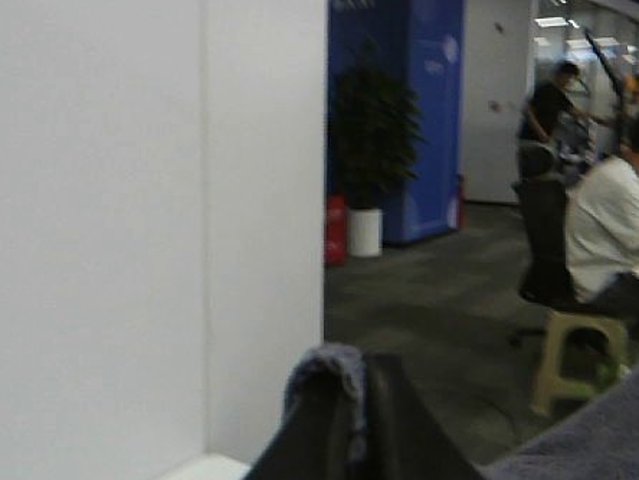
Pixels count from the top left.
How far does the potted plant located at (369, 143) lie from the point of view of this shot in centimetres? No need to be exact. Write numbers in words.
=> Five hundred eighty-six centimetres.
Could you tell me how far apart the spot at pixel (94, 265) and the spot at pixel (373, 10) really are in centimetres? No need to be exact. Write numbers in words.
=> Five hundred fifty centimetres.
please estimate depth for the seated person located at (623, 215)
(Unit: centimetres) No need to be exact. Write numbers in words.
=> Two hundred sixty-eight centimetres.
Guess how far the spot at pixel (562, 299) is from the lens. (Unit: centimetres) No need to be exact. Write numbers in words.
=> Three hundred four centimetres.
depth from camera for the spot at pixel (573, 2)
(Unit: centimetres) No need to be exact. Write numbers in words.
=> Six hundred eighty-five centimetres.
